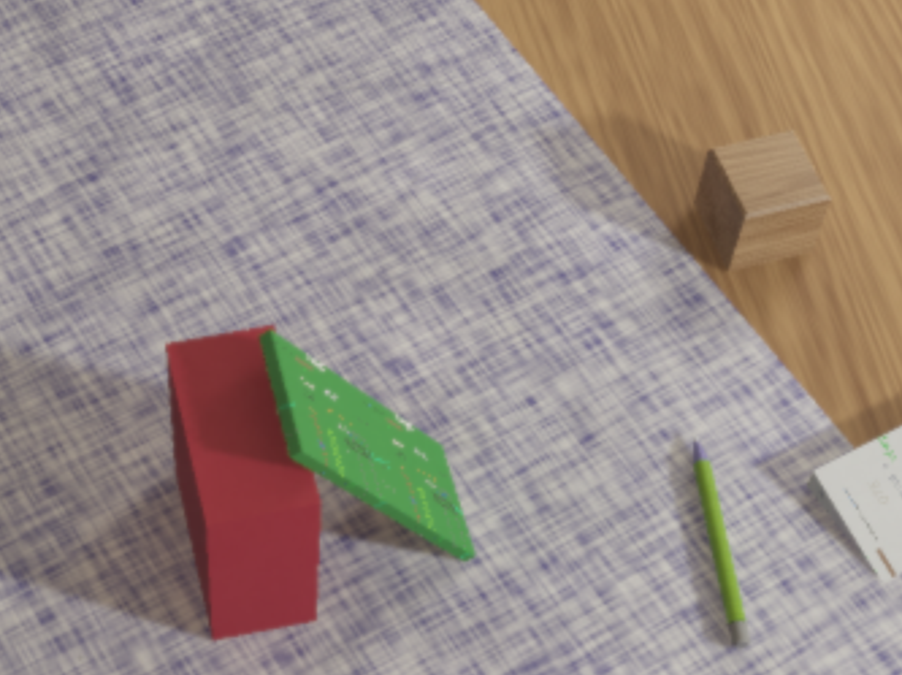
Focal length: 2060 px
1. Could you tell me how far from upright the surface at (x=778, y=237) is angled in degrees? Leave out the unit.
0
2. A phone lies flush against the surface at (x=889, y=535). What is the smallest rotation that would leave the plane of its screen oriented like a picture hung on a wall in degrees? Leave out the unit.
77
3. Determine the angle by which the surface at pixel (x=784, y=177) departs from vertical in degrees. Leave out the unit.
90
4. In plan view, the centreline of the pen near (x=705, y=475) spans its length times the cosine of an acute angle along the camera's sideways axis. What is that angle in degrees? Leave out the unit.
83
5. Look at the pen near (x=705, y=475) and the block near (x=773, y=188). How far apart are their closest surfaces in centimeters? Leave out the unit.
9
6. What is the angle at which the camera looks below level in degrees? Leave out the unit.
55
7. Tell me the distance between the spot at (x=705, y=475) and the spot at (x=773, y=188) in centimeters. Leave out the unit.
13
